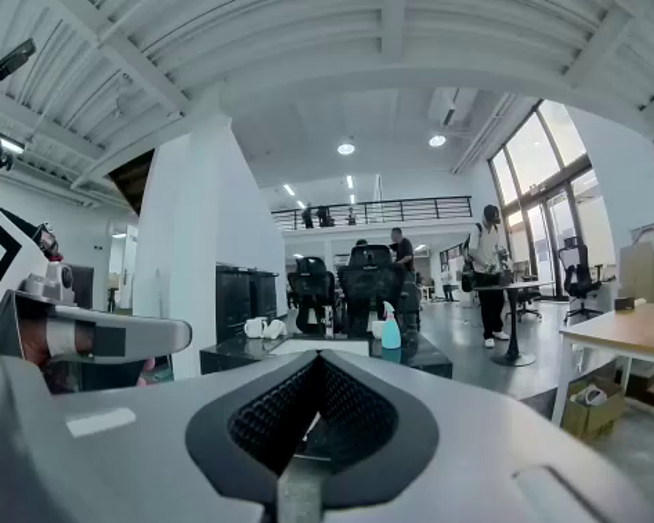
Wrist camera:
(1) which of the spot at (150, 219) and the spot at (143, 158) does the camera see from farther away
Solution: spot at (143, 158)
(2) Out of the spot at (499, 109) and the bottle at (389, 331), which is closer in?
Solution: bottle at (389, 331)
(3) Looking at this photo, what's the depth of the spot at (279, 323)? (in feet) Digits only.
Solution: 3.8
(4) What distance separates the spot at (469, 181) from the camera? (in feet) Digits only.
Solution: 19.5
(5) Compute the norm of the vector from the spot at (150, 219) to the spot at (279, 323). (in feet) Digits only.
Solution: 5.7
